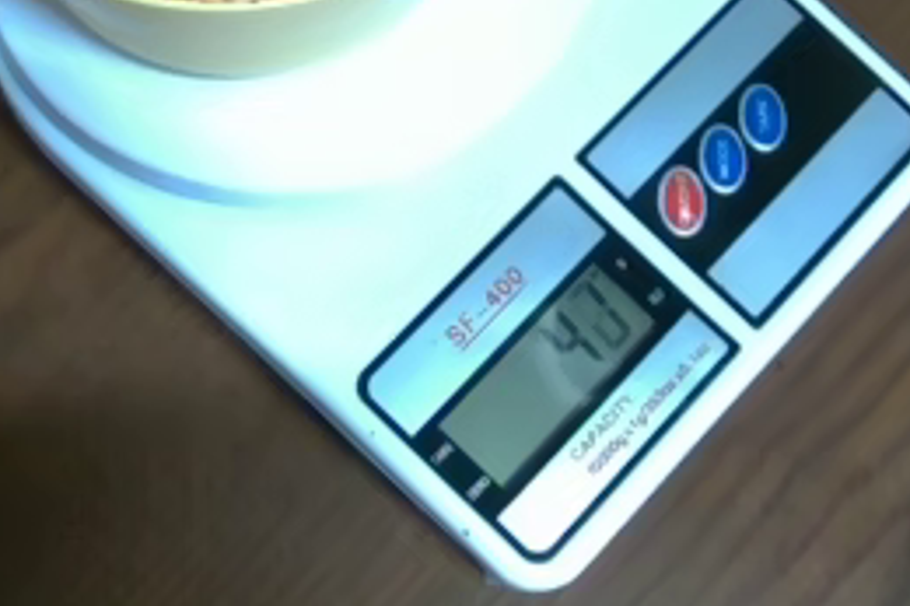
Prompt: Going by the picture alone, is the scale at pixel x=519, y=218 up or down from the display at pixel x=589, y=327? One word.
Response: Up.

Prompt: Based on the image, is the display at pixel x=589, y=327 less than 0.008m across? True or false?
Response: False.

